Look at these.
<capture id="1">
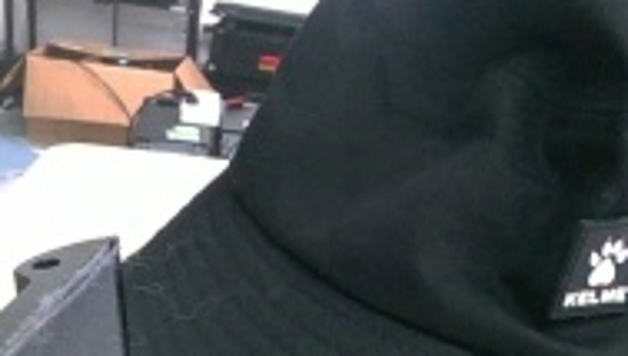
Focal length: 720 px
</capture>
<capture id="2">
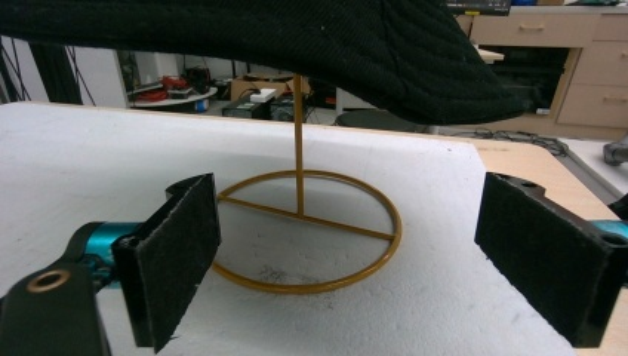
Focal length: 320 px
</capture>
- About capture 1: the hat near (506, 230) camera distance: 212 mm
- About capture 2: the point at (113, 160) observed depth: 361 mm
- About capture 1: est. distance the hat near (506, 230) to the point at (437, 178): 27 mm
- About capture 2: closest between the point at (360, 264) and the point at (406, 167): the point at (360, 264)
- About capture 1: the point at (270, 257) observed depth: 244 mm
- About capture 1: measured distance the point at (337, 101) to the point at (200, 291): 81 mm
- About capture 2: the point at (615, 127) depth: 2264 mm
